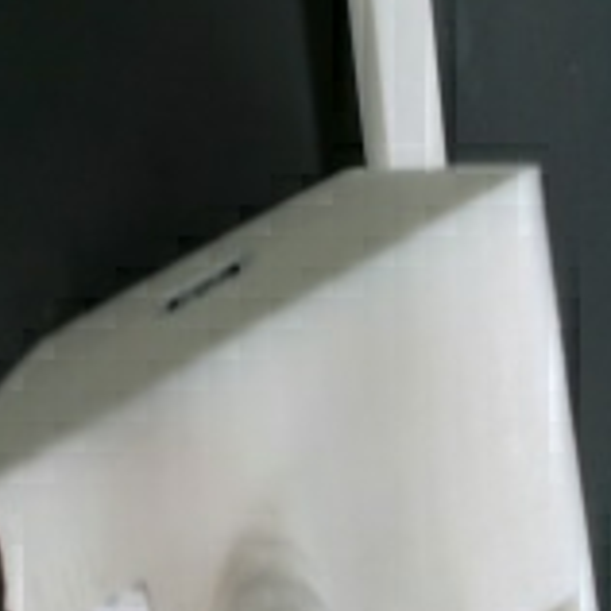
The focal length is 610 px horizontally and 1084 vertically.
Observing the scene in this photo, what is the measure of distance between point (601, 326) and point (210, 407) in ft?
0.715

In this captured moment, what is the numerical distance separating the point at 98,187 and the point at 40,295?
31 mm

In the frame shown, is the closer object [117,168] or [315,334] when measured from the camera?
[315,334]

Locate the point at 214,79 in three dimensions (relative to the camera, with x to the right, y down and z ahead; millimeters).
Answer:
(-35, -49, 231)

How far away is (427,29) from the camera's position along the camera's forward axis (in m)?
0.214

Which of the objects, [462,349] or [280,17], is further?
[280,17]

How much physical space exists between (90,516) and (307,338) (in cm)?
4.0

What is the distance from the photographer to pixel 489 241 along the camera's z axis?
0.111 metres

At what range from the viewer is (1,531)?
99 millimetres

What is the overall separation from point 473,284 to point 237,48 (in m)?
0.144

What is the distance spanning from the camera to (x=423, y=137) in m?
0.216

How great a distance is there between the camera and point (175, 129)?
0.755 feet

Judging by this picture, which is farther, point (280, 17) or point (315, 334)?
point (280, 17)

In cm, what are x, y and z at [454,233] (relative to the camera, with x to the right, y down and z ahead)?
(2.6, -0.7, 11.0)

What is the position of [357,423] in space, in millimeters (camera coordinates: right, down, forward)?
(9, 12, 108)

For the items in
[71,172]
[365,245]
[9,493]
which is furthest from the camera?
[71,172]

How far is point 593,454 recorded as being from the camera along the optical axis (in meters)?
0.272

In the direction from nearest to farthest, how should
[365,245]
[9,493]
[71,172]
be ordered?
1. [9,493]
2. [365,245]
3. [71,172]

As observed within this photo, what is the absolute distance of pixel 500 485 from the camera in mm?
114

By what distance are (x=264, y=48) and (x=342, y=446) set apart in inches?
5.74

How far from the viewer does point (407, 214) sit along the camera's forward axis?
0.409 ft

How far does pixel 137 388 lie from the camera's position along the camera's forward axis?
0.347 feet

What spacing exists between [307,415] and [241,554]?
1.7cm
